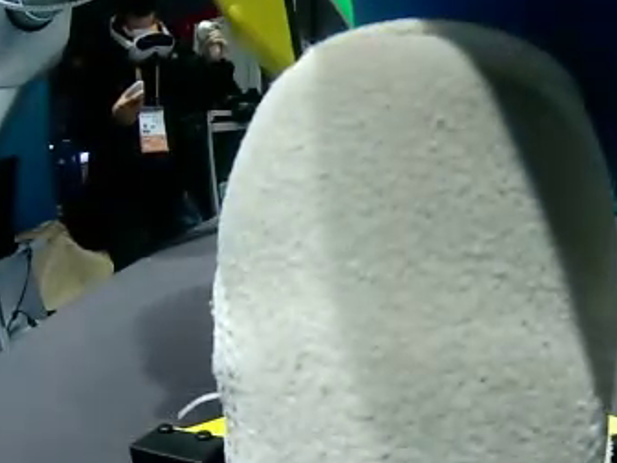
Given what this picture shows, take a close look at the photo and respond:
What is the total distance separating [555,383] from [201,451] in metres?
0.073

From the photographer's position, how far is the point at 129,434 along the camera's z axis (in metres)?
0.153

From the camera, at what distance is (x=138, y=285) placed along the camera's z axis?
0.360 meters

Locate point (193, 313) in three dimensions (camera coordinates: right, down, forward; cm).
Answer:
(-8.8, 5.8, 28.0)

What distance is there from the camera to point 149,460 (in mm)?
72

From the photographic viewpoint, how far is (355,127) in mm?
51

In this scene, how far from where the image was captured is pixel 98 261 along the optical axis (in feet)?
6.196

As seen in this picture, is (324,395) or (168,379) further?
(168,379)

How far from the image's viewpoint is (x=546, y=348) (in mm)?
40

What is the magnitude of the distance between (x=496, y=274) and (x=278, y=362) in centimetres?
3.1

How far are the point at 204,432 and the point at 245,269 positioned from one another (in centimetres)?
5.3

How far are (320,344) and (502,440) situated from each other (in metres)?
0.026

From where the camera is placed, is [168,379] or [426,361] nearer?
[426,361]

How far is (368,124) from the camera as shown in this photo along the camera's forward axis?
51mm

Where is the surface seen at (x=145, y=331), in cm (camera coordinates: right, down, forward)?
(-12.1, 6.7, 25.9)

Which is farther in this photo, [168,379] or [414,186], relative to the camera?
[168,379]

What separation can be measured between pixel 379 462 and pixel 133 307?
31.0cm

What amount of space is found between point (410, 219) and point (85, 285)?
7.162 feet

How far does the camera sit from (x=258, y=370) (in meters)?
0.053

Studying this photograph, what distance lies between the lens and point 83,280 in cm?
184.0

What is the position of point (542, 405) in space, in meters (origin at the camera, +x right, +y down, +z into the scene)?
(0.028, 0.022, 0.039)
